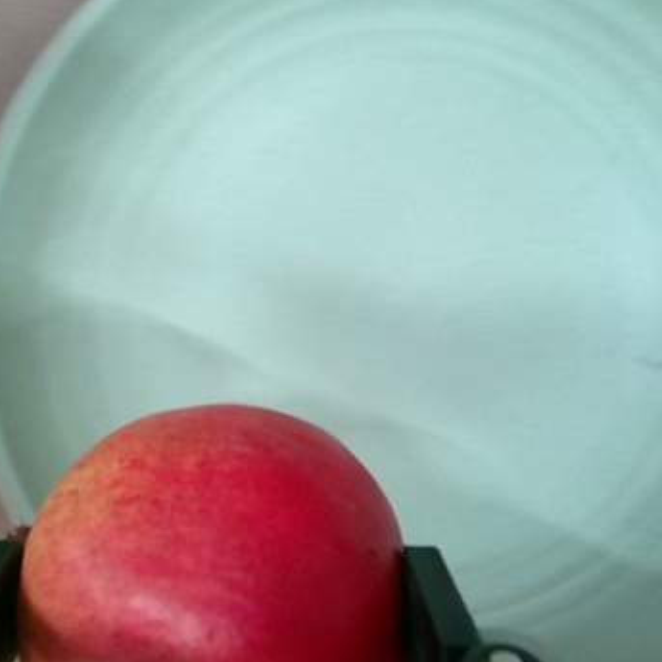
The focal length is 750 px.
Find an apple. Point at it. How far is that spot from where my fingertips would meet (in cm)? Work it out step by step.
Where the fingertips would meet: at (218, 570), depth ≈ 16.4 cm
Apple: at (213, 599), depth ≈ 12.2 cm
Ahead = object depth − fingertip depth = 12.2 − 16.4 = -4.2 cm
Right of the fingertips ≈ 0.2 cm
Down from the fingertips ≈ -1.0 cm
Distance = √(ahead² + right² + down²) = √((-4.2)² + 0.2² + (-1.0)²) = 4.3 cm
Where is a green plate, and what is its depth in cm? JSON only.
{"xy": [430, 162], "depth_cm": 20.0}
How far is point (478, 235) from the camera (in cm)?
20.2
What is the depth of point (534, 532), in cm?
21.3
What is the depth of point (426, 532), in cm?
21.6
